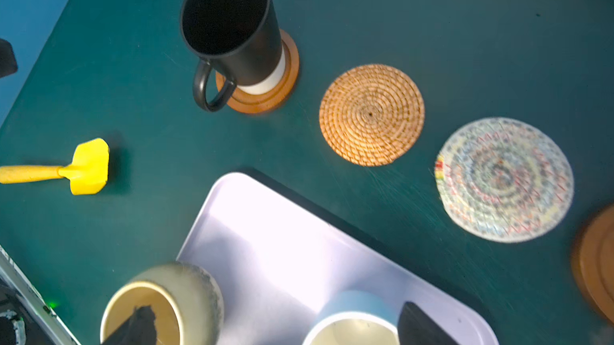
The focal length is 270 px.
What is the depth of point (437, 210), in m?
0.263
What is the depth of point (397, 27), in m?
0.303
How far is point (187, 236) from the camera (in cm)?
31.9
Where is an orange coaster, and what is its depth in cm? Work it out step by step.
Pixel: (371, 114)
Edges: (331, 147), (413, 82)
Size in the image = sqrt((413 - 331)^2 + (147 - 82)^2) = 105 px
Real size ≈ 10.7 cm
Distance from the camera = focal length * real size / size in the image = 270 * 10.7 / 105 = 27.5 cm
